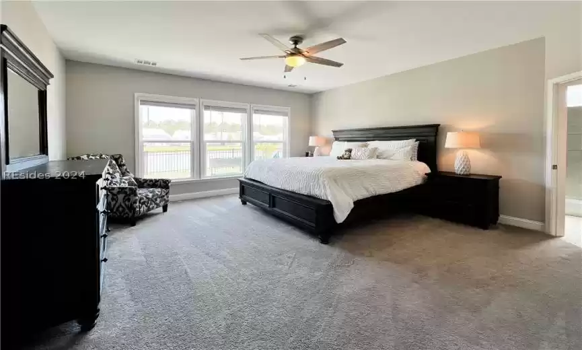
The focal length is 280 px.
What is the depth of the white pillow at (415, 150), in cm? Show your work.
Edge pixels: (416, 140), (414, 160)
True size: about 34.7 cm
Size in pixels = sqrt((416 - 414)^2 + (160 - 140)^2) = 20 px
Depth = focal length * true size / size in pixels = 280 * 34.7 / 20 = 485.8 cm
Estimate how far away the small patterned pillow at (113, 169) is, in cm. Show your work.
Edge pixels: (112, 159), (112, 178)
True size: about 29.5 cm
Size in pixels = 178 - 159 = 19 px
Depth = focal length * true size / size in pixels = 280 * 29.5 / 19 = 434.7 cm
